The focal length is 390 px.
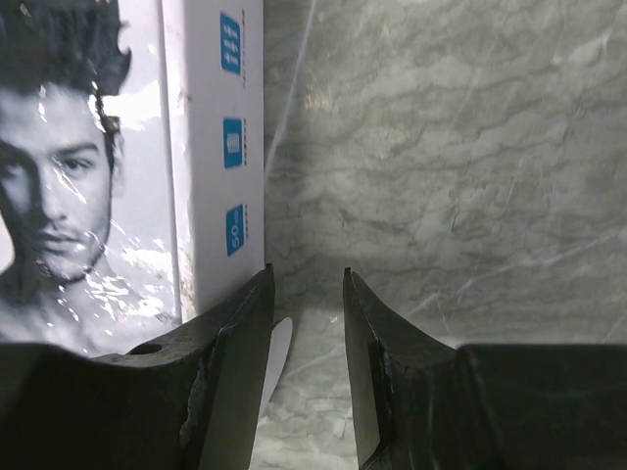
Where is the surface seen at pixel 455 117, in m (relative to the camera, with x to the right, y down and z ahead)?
(0.049, -0.042, 0.139)

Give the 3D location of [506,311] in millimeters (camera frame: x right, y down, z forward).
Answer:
(75, 32, 154)

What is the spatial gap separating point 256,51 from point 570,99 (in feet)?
0.363

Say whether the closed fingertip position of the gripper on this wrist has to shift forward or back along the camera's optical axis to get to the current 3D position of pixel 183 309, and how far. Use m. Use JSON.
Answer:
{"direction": "back", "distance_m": 0.037}

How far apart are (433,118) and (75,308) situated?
0.136 meters

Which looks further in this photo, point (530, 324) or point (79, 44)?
point (530, 324)

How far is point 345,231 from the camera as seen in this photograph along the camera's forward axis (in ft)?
0.520

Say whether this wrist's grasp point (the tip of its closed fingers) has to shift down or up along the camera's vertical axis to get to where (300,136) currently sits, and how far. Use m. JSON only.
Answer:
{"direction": "up", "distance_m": 0.057}

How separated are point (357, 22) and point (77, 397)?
0.141 meters

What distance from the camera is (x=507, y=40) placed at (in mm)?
130

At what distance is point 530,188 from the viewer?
0.140 meters

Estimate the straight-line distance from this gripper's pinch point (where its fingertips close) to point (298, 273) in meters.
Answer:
0.019

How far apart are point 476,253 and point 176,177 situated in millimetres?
113

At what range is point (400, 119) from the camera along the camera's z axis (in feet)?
0.470

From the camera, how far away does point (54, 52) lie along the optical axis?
98mm

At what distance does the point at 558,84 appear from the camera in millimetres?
130

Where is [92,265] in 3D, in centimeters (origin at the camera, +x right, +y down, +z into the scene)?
(-6.7, 1.0, 11.3)

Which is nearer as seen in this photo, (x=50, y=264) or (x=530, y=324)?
(x=50, y=264)

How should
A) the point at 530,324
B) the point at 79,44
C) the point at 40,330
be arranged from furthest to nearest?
the point at 530,324
the point at 40,330
the point at 79,44

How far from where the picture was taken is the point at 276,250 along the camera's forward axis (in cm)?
16.7

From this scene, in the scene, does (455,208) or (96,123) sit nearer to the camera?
(96,123)

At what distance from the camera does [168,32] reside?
0.093 meters

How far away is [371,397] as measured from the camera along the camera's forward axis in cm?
6.7

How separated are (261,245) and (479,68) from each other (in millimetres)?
105

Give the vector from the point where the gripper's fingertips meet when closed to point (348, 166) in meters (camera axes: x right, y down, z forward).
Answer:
(0.016, -0.044, 0.003)

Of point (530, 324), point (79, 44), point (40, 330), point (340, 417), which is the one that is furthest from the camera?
point (340, 417)

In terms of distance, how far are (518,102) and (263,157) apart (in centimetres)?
9.6
